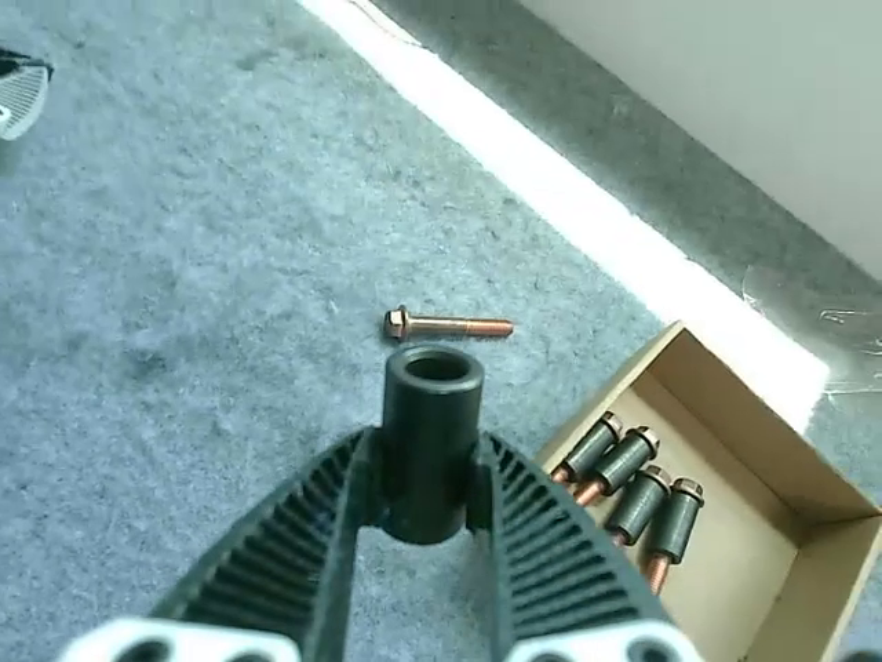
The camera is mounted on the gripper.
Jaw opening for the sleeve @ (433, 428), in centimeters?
1.8 centimeters
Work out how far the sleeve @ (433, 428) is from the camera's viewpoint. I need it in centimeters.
11.7 centimeters
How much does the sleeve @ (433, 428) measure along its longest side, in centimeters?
4.1 centimeters
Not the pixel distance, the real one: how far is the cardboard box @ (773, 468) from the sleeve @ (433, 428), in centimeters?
31.3 centimeters
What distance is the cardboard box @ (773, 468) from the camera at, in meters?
0.361 meters
